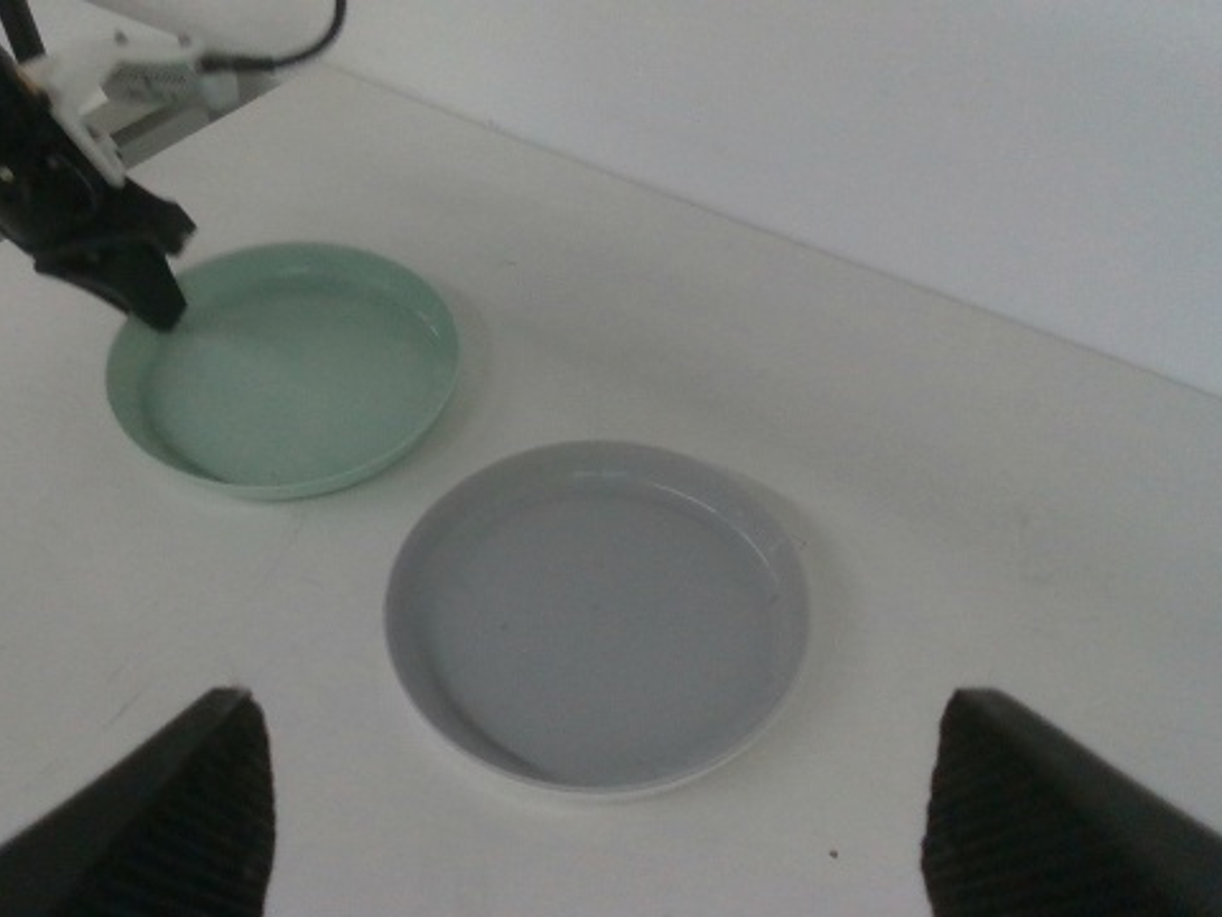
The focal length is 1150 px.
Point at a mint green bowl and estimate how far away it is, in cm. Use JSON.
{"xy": [276, 398], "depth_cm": 63.6}
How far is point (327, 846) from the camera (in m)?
0.46
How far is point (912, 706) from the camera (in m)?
0.48
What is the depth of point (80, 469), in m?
0.61
